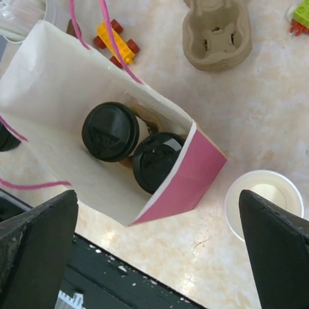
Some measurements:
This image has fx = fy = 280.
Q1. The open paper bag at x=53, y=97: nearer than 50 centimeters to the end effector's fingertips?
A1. yes

